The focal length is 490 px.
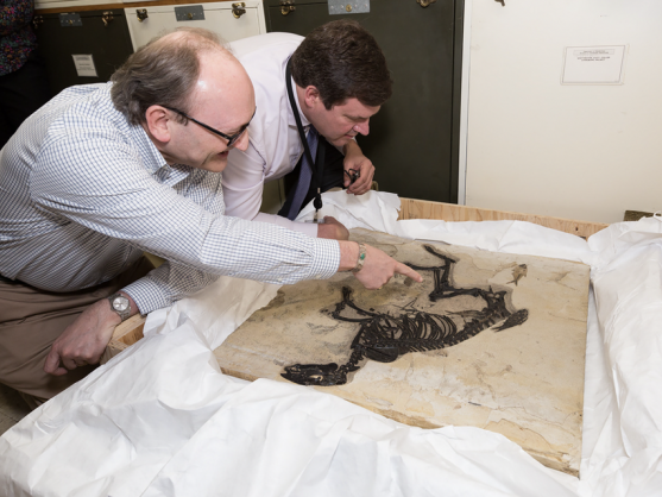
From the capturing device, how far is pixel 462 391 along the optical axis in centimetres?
109

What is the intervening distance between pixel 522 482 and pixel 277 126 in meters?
1.20

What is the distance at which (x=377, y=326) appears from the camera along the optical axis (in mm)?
1346

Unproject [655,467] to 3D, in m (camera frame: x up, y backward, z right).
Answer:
(-0.38, -0.82, 0.56)

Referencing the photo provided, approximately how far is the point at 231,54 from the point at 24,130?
1.64 ft

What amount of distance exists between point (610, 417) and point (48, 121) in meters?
1.34

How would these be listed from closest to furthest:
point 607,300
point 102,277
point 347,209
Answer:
point 607,300
point 102,277
point 347,209

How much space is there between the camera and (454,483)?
792 millimetres

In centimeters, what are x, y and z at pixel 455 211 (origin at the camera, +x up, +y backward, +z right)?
(15, -193, 50)

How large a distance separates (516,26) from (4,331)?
192 centimetres

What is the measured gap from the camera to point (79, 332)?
1.33 metres

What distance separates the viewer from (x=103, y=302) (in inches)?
53.1

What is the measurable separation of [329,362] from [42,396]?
3.24 feet

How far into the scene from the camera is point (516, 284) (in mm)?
1485

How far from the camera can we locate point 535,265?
1.58 metres

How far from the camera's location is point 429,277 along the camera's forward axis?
1569mm

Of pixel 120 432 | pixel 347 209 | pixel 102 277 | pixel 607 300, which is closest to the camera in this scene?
pixel 120 432

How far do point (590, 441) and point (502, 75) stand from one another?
51.7 inches

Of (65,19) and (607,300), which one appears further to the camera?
(65,19)

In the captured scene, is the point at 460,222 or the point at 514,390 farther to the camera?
the point at 460,222

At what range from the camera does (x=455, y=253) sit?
1688 mm

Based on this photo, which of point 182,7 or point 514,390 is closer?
point 514,390

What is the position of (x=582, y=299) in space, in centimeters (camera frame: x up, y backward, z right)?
(-15, -138, 73)
